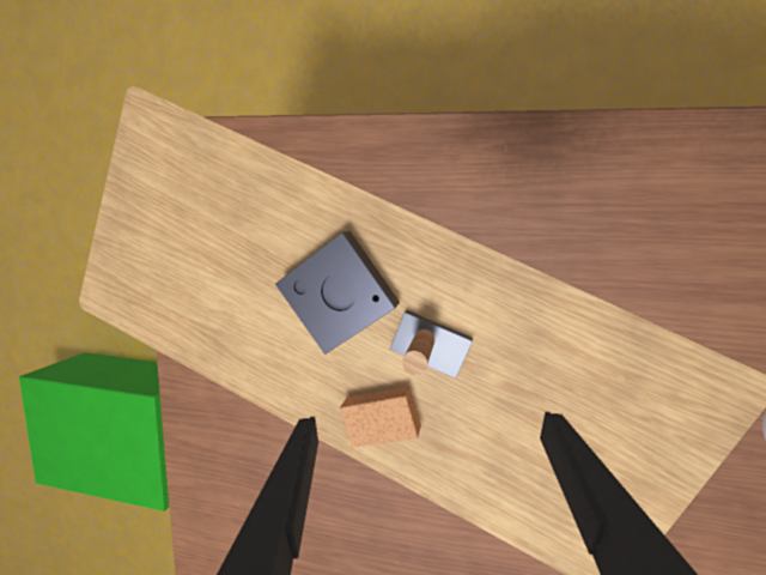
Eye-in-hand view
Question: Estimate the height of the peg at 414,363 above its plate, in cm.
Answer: 6.0cm.

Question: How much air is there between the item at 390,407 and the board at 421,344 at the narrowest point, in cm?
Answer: 3.0cm.

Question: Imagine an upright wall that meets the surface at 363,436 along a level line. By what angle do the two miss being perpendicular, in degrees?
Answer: 0°.

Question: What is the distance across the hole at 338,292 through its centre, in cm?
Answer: 3.5cm.

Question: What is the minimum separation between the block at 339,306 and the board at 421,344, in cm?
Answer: 0.9cm.

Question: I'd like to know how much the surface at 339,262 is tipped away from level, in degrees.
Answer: 0°.

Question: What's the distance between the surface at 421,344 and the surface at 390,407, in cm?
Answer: 8.5cm.

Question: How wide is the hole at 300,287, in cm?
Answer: 1.4cm.

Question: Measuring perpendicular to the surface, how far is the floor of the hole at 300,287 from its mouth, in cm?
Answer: 0.4cm.

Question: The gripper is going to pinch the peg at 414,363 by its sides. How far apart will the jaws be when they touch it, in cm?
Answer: 2.0cm.

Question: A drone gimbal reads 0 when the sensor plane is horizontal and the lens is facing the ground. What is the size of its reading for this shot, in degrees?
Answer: 17°.

